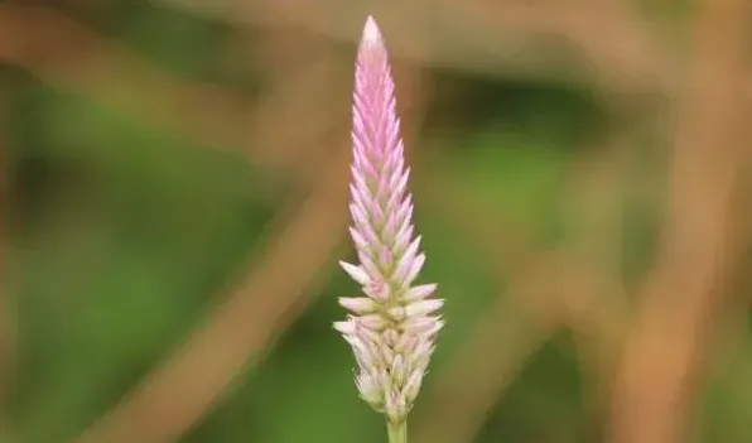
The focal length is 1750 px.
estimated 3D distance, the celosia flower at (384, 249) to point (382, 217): 0.006 meters
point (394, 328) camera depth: 0.326 meters
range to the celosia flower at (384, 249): 0.324 meters
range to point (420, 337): 0.323 meters
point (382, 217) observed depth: 0.325 meters
